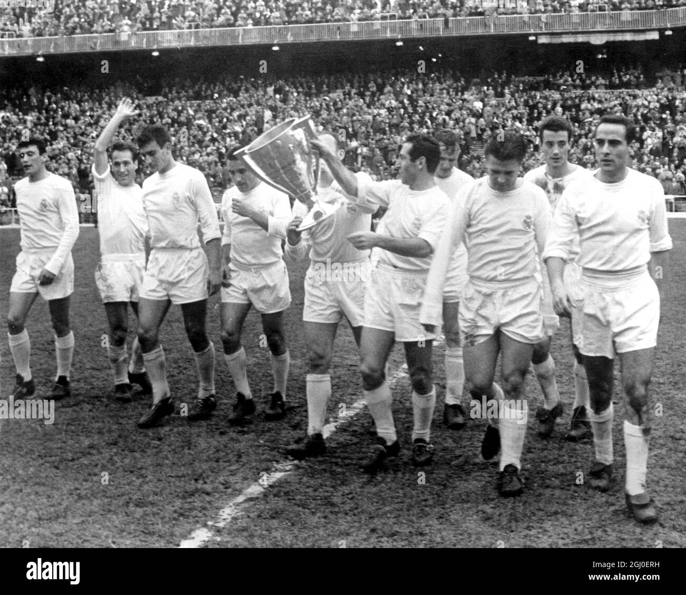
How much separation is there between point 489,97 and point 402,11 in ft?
21.6

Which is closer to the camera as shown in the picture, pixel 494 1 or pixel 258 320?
pixel 258 320

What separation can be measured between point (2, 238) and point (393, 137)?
561 inches

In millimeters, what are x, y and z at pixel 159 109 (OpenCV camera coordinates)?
(-7760, -7938, 36625)

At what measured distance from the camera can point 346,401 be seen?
7.06 meters

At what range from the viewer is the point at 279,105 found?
35.7 metres

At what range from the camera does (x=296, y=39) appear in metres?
38.0

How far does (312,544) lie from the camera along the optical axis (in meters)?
4.22

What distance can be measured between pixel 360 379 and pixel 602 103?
93.3 feet

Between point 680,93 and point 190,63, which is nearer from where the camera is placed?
point 680,93

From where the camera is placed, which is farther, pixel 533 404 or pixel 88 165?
pixel 88 165

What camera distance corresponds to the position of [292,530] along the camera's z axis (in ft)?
14.4

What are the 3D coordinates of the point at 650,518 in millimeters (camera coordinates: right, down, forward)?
(1562, 1123, 4391)

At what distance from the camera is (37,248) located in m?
7.29

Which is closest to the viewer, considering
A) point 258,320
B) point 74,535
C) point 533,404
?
point 74,535

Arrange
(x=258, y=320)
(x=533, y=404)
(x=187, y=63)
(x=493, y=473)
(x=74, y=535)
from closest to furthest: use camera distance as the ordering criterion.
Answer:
(x=74, y=535) → (x=493, y=473) → (x=533, y=404) → (x=258, y=320) → (x=187, y=63)

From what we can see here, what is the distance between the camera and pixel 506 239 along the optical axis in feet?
16.4

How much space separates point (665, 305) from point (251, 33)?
30317 mm

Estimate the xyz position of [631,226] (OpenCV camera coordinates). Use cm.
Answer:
(155, -38, 464)

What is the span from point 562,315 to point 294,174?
1801 millimetres

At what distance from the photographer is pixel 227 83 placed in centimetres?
3866

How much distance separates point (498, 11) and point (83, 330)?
102 ft

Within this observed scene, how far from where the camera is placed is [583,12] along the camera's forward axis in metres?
36.7
